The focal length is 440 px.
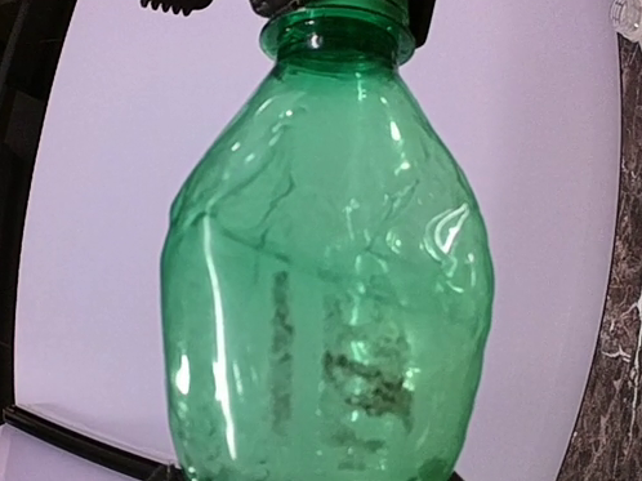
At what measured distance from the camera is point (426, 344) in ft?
0.207

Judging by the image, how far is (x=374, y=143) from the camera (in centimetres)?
6.9

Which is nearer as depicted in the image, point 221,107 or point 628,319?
point 628,319

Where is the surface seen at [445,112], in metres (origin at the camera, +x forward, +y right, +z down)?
(0.598, 0.178, -0.181)

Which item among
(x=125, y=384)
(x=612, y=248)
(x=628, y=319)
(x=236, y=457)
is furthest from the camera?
(x=125, y=384)

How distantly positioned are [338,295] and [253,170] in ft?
0.073

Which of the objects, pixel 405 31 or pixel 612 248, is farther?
pixel 612 248

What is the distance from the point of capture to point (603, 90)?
0.565 meters

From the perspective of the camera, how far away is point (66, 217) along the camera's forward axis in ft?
2.142

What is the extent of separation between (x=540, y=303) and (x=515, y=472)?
261 mm

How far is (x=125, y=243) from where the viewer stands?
2.101 feet

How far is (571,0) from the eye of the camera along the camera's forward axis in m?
0.574

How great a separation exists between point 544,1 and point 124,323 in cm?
84.5

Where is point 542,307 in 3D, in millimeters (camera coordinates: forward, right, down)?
(573, 315, 93)

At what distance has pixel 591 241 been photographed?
1.854ft

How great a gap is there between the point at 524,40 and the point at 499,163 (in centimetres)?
20.5

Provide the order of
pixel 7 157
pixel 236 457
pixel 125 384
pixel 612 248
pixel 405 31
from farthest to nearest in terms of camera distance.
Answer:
1. pixel 7 157
2. pixel 125 384
3. pixel 612 248
4. pixel 405 31
5. pixel 236 457

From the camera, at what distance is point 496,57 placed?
590 millimetres

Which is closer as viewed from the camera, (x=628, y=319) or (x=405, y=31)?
(x=405, y=31)

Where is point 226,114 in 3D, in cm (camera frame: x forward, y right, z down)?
(63.0, -13.9, -18.8)

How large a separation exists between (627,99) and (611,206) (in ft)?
0.523

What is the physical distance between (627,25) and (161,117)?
2.023ft

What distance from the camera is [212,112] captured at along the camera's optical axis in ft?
2.074
